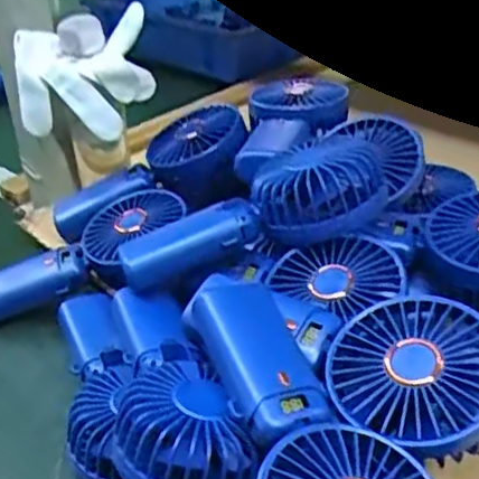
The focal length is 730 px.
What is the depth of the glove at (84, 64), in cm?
61.4
